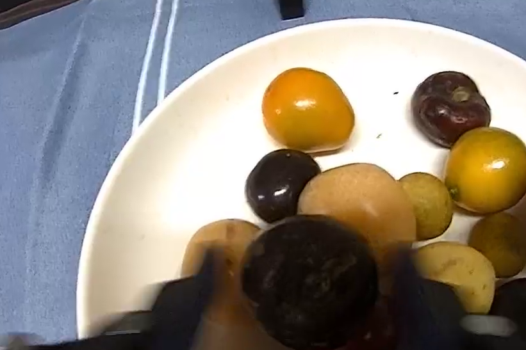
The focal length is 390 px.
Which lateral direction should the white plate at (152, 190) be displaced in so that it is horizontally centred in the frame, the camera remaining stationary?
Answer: Right.
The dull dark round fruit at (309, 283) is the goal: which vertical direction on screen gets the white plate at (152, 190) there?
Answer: Down.
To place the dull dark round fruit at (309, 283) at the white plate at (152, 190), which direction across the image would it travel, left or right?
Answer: Left.
